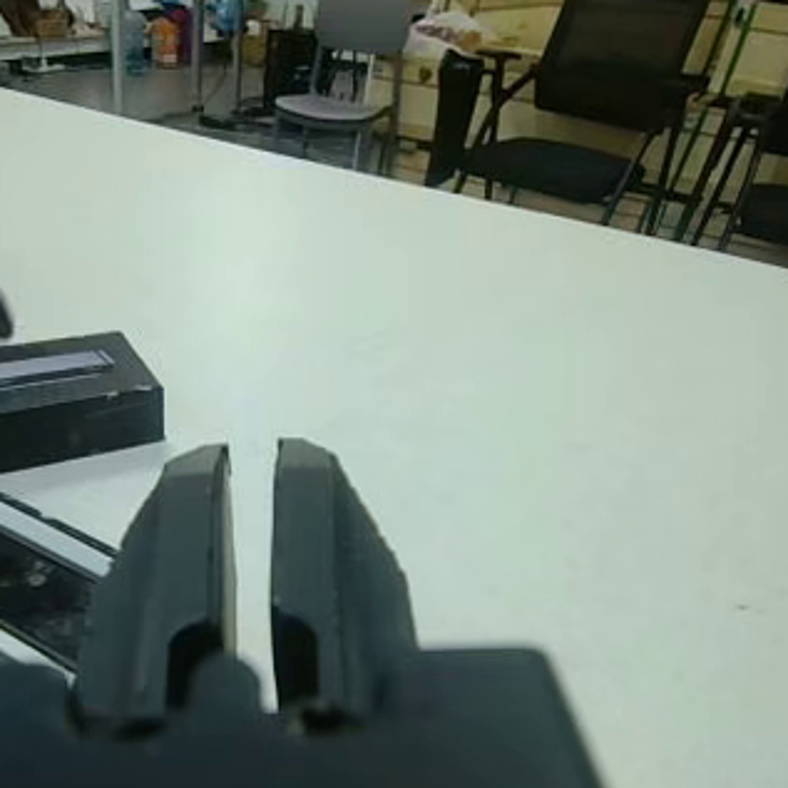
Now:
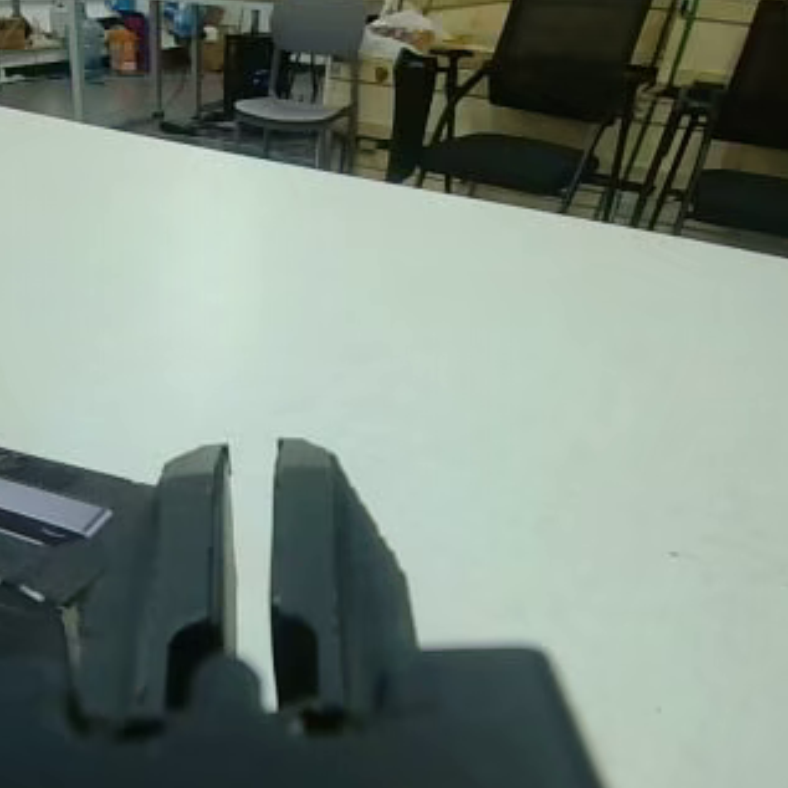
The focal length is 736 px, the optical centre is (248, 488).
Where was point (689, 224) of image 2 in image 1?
[736, 239]
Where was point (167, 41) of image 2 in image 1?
[209, 34]
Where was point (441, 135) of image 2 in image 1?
[483, 138]
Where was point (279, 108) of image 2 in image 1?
[319, 105]
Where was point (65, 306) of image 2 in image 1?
[96, 305]
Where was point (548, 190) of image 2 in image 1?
[591, 198]
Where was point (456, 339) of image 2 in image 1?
[497, 355]
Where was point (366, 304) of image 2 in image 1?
[404, 314]
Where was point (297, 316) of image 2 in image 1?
[332, 325]
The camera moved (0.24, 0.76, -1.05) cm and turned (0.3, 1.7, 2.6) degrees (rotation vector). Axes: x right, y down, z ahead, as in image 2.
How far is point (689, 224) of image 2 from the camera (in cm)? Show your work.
Same point in image 1: (736, 239)
Lens distortion: small
Corrected for the turn = (736, 239) rotated by (-0.3, -1.7, -2.6) degrees = (693, 227)
Shift in x = 693 − 689 = 4 px, too small to triangulate
Depth ≈ 216.7 cm
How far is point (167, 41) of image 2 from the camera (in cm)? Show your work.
Same point in image 1: (209, 34)
Lens distortion: small
Corrected for the turn = (209, 34) rotated by (-0.3, -1.7, -2.6) degrees = (167, 41)
Shift in x = 167 − 167 = 0 px, too small to triangulate
Depth ≈ 463.6 cm
